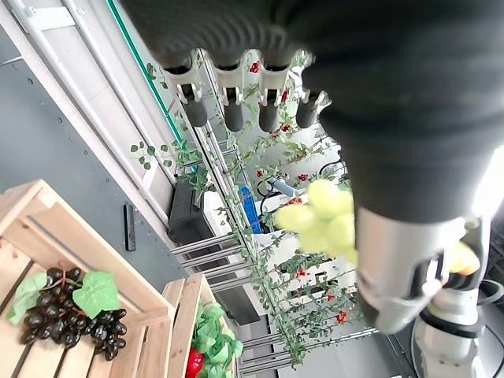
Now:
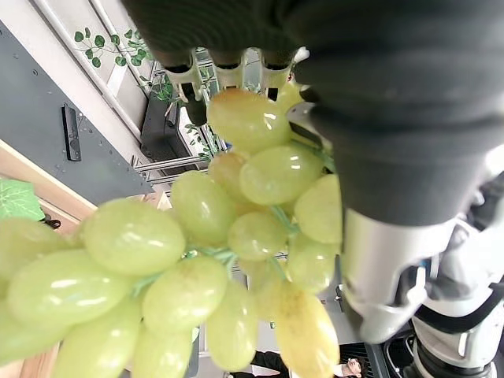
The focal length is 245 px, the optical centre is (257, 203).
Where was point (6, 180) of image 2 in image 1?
[94, 273]
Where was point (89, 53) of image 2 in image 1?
[142, 159]
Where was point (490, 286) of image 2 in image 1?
out of view
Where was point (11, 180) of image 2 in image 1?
[97, 272]
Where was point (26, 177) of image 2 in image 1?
[110, 268]
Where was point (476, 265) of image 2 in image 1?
out of view
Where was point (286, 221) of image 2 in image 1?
hidden
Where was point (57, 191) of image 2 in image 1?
[131, 279]
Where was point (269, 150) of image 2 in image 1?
hidden
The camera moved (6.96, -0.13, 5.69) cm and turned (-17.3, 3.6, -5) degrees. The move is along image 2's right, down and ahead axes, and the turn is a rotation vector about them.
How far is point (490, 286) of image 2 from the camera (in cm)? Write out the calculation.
In image 1: out of view, so can't triangulate
Depth: about 14.9 cm
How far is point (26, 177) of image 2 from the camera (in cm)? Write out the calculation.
In image 1: (110, 268)
Lens distortion: small
Without the rotation = (110, 268) rotated by (17.3, -3.6, 5) degrees = (90, 180)
Disparity in x = 90 - 26 = 64 px
Pixels from centre = 90 - 257 = -167 px
Depth = (focal length * move right - pixels from centre * move ahead) / disparity = (245 * 6.96 - (-167) * 5.69) / 64 = (1705.2 - (-950.23)) / 64 = 2655.43 / 64 = 41.5 cm
